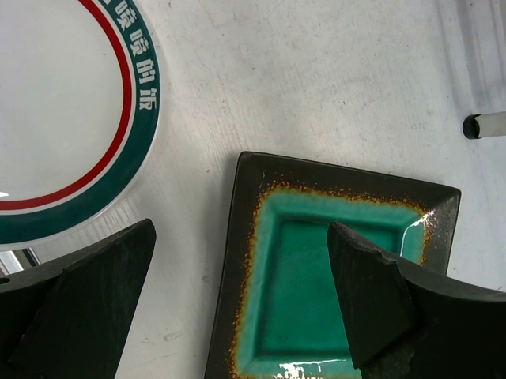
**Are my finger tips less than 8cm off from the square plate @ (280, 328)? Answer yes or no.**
No

